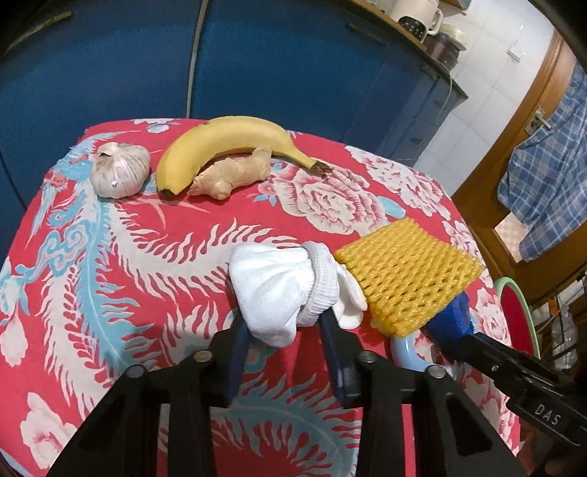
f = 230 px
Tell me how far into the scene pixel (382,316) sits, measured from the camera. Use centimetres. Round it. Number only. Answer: 12
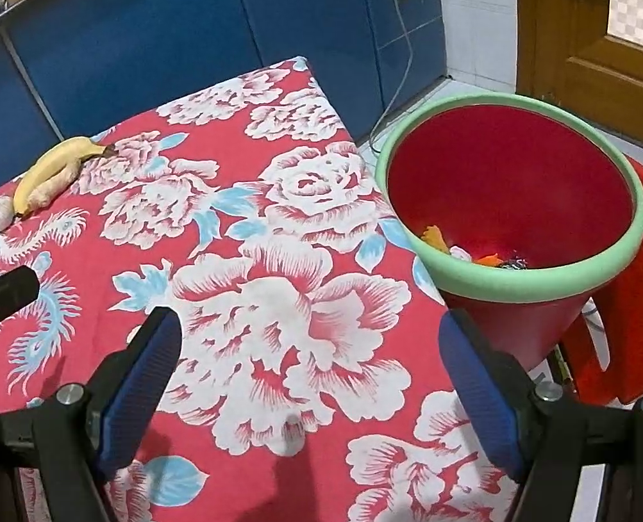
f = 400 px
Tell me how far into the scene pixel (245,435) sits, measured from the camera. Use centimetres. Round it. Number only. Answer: 20
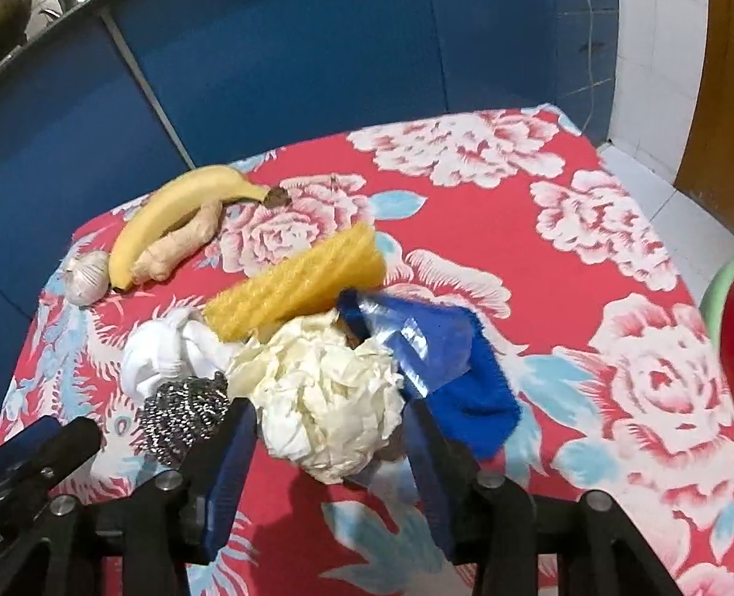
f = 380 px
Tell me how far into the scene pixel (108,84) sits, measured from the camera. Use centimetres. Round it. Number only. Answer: 34
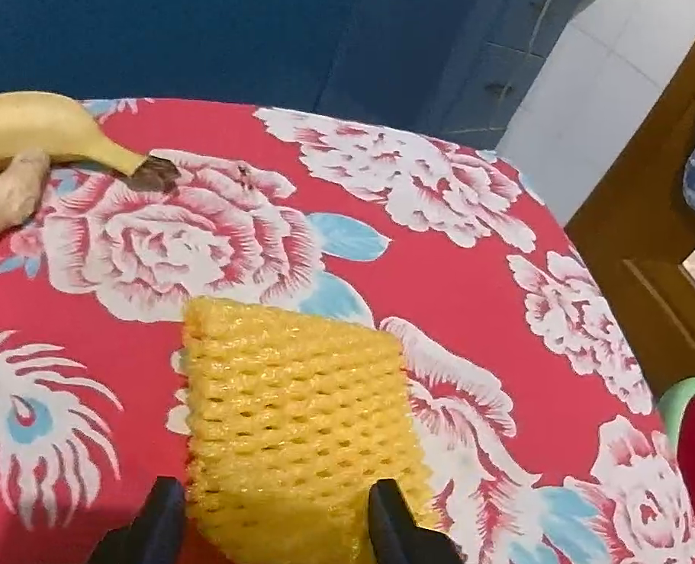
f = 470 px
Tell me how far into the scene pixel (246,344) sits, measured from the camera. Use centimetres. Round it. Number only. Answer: 13
